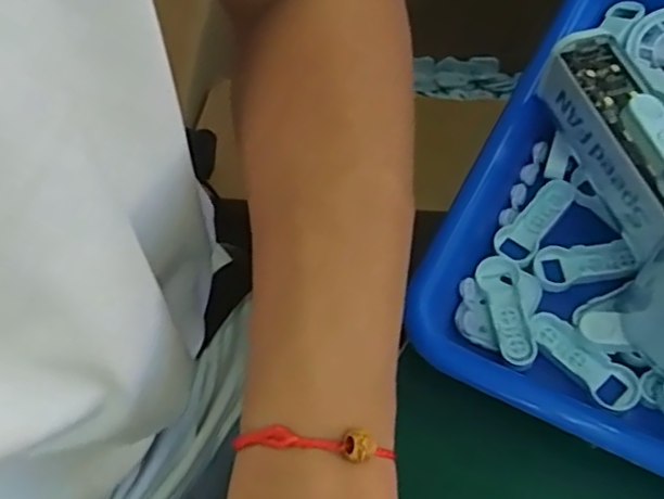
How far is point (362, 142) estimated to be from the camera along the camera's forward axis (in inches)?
8.82

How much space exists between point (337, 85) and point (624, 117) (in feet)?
0.402

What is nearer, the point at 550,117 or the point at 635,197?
the point at 635,197

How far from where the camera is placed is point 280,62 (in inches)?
8.75

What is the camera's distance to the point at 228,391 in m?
0.375

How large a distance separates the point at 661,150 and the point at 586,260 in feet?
0.210

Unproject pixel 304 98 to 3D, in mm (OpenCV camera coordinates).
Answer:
(-9, -49, 222)

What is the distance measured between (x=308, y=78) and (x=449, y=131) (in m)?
0.432

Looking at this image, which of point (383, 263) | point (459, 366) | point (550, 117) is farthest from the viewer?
point (550, 117)

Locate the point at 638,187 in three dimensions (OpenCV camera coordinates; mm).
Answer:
(118, -24, 262)

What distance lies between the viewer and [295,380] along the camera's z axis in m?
0.204

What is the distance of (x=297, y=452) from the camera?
0.647ft

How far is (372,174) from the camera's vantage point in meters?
0.222

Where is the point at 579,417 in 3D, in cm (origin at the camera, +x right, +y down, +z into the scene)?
(9.3, 6.3, 25.5)

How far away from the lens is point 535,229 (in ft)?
1.025

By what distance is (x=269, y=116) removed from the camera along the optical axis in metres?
0.224

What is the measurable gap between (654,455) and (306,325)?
0.137 metres

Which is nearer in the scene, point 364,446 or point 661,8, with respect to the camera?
point 364,446

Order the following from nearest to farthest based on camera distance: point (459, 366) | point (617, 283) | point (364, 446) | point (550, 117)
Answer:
point (364, 446)
point (459, 366)
point (617, 283)
point (550, 117)

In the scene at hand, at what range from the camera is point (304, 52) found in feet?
0.729

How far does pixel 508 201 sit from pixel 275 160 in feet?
0.450

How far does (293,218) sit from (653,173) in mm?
142

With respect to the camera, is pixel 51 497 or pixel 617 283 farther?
pixel 617 283
